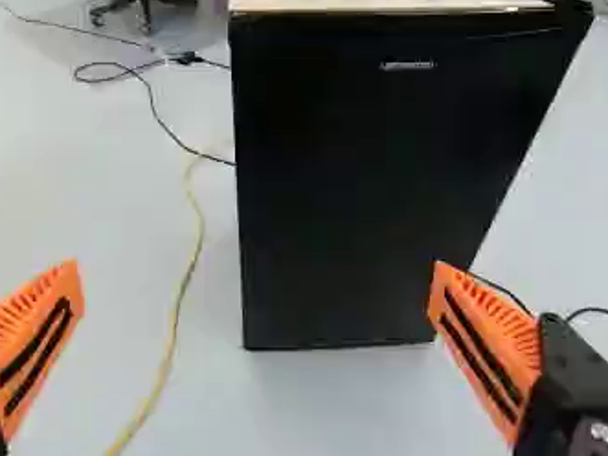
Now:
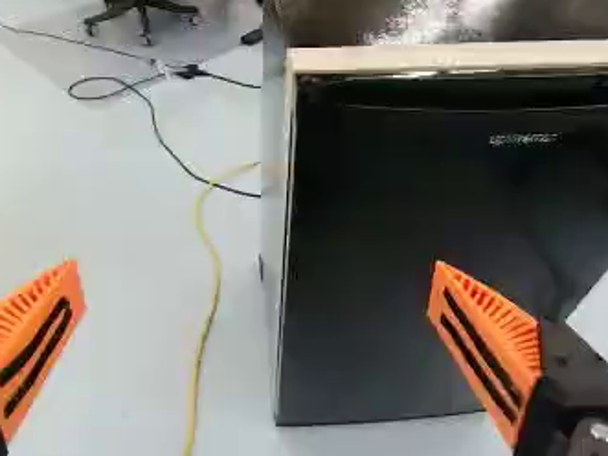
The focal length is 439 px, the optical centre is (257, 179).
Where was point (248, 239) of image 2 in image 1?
[230, 200]
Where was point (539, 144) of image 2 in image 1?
[423, 71]
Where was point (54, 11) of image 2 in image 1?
[62, 3]
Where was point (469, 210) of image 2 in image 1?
[377, 130]
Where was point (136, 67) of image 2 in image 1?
[137, 53]
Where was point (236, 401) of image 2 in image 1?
[210, 330]
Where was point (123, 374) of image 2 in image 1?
[113, 307]
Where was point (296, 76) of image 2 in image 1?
[231, 14]
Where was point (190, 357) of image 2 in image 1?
[172, 295]
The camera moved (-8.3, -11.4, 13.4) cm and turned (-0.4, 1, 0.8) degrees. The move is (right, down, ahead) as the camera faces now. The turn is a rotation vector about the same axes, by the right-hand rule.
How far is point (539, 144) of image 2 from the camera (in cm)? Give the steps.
In image 1: (423, 71)
Lens distortion: small
Corrected for the turn = (423, 71) rotated by (0.4, -1, -0.8) degrees = (413, 66)
Disparity in x = 413 − 539 = -126 px
Pixels from centre = 413 − 257 = 156 px
Depth = (focal length × move right − pixels from centre × move ahead) ÷ disparity = (439 × (-8.3) − 156 × 13.4) ÷ (-126) = (-3643.7 − 2090.4) ÷ (-126) = -5734.1 ÷ (-126) = 45.5 cm
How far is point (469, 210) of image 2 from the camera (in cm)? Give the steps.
In image 1: (377, 130)
Lens distortion: small
Corrected for the turn = (377, 130) rotated by (0.4, -1, -0.8) degrees = (368, 126)
Disparity in x = 368 − 469 = -101 px
Pixels from centre = 368 − 257 = 111 px
Depth = (focal length × move right − pixels from centre × move ahead) ÷ disparity = (439 × (-8.3) − 111 × 13.4) ÷ (-101) = (-3643.7 − 1487.4) ÷ (-101) = -5131.1 ÷ (-101) = 50.8 cm
